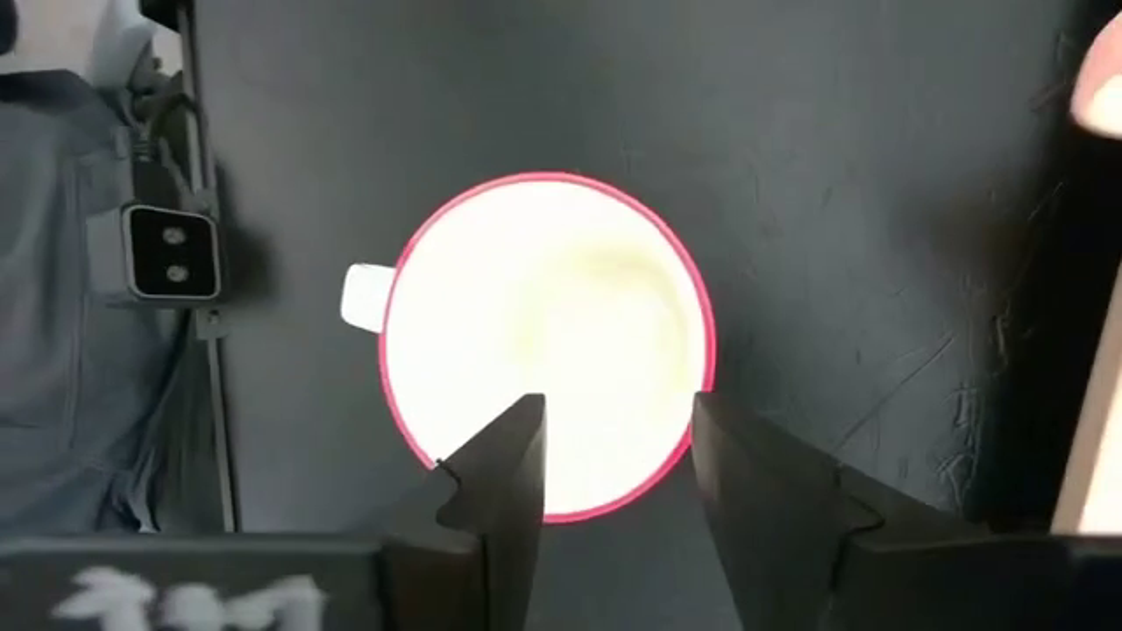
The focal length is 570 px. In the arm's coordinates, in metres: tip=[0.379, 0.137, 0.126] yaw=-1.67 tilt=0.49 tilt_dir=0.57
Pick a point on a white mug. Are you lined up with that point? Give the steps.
White mug: at (547, 344)
Spot straight below the gripper: (641, 400)
Offset right in the image: about -0.025 m
Offset up in the image: about 0.013 m
Image right, in the arm's axes = (cos(yaw), sin(yaw)) = (cos(-1.67), sin(-1.67)) = (-0.099, -0.995)
Image up, in the arm's axes = (-sin(yaw), cos(yaw)) = (0.995, -0.099)
Move = offset right * image right + offset up * image up = -0.025 * (-0.099, -0.995) + 0.013 * (0.995, -0.099) = (0.015, 0.024) m
Target = tip + move = (0.379, 0.137) + (0.015, 0.024) = (0.394, 0.161) m
Length of the move = sqrt(0.015^2 + 0.024^2) = 0.028 m
Lined up (within 0.02 m)? 0.028 >= 0.02, so no
